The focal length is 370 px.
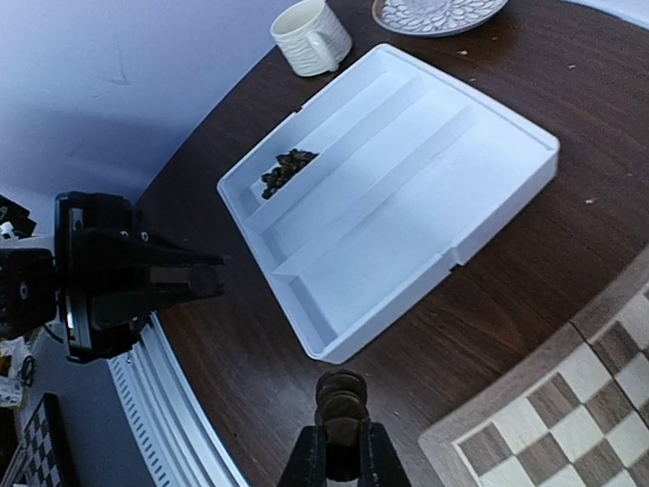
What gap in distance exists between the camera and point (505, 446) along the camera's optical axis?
0.694 feet

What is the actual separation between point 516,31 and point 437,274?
347 mm

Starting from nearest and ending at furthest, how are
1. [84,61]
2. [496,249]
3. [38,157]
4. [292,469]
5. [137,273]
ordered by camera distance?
1. [292,469]
2. [137,273]
3. [496,249]
4. [84,61]
5. [38,157]

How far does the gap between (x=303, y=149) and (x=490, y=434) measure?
1.218ft

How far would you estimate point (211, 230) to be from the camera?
19.07 inches

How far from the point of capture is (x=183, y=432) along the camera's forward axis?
0.37 metres

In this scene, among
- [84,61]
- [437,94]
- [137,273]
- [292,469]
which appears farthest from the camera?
[84,61]

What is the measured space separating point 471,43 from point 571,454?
0.46 metres

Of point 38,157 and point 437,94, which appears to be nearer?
point 437,94

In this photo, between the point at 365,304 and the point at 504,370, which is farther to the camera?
the point at 365,304

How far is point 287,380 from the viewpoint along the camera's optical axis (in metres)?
0.34

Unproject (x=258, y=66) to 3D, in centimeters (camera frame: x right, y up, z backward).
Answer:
(-12.2, 32.1, -61.7)

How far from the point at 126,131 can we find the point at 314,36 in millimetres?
394

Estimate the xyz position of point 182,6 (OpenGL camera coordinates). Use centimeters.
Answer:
(-25.3, 41.7, -53.2)

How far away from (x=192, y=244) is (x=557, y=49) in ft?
1.76

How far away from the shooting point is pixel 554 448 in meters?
0.19

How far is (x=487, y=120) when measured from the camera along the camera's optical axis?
328 millimetres

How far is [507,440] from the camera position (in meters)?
0.21

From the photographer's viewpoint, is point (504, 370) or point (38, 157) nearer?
point (504, 370)

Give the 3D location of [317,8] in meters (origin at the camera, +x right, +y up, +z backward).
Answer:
(-0.012, 0.339, -0.464)

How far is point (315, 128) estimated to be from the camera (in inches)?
18.04

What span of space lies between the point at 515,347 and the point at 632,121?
0.850 ft

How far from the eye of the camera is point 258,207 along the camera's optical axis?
0.45 metres
